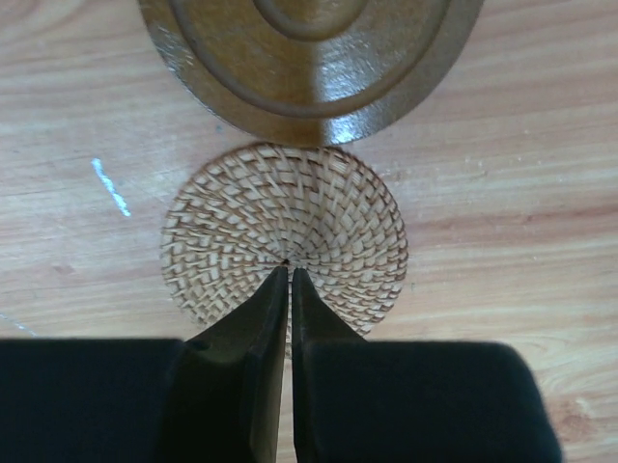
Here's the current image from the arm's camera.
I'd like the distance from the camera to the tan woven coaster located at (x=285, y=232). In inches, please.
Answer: ~6.2 in.
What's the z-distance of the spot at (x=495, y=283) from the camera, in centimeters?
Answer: ~17.7 cm.
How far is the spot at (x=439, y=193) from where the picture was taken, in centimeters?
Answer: ~15.7 cm.
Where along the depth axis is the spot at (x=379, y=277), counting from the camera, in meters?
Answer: ~0.169 m.
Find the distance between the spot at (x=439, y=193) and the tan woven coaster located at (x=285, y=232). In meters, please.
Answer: ~0.067 m.
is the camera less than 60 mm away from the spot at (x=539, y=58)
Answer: Nope.
